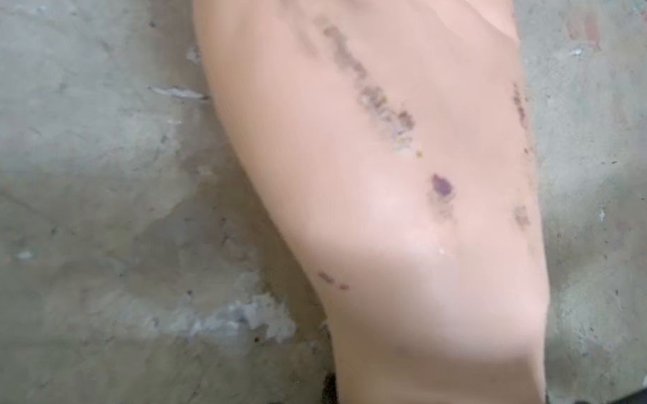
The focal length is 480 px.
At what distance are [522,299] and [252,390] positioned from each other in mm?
64

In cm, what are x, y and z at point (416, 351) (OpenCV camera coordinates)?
(1.9, 2.8, 9.6)

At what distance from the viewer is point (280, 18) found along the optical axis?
92 mm

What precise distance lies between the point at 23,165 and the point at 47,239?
14mm

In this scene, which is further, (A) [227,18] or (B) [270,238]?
(B) [270,238]

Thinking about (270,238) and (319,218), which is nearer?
(319,218)

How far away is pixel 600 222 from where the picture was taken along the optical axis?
0.164m

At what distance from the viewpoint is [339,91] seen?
9.2 cm

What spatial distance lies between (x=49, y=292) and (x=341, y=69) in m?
0.069

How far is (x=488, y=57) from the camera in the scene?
4.35 inches

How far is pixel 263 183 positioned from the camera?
0.306 feet

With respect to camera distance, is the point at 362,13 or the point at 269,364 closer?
the point at 362,13

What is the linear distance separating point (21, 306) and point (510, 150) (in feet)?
0.336

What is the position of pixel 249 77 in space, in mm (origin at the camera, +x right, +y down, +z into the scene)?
(-13, -22, 94)

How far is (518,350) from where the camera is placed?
0.099 meters

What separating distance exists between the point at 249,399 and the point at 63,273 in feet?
0.148

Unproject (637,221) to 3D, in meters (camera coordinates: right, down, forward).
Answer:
(0.128, 0.008, 0.172)

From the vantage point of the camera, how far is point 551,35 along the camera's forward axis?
0.531 ft

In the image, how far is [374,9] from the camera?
3.89 inches

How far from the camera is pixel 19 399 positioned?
0.343 ft
